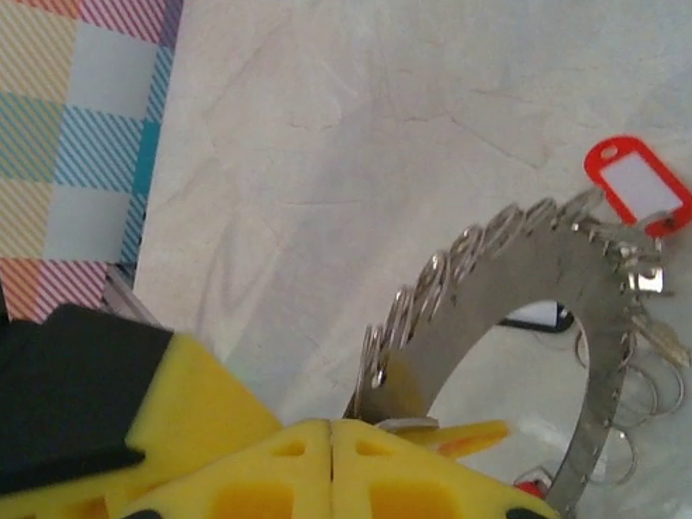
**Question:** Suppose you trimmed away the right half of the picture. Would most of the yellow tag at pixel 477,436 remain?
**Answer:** no

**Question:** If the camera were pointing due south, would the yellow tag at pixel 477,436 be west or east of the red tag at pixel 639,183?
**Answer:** east

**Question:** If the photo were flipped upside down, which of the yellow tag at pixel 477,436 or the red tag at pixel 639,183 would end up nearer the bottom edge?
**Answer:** the red tag

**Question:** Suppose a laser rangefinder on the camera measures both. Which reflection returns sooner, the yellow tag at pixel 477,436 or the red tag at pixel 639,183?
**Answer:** the yellow tag

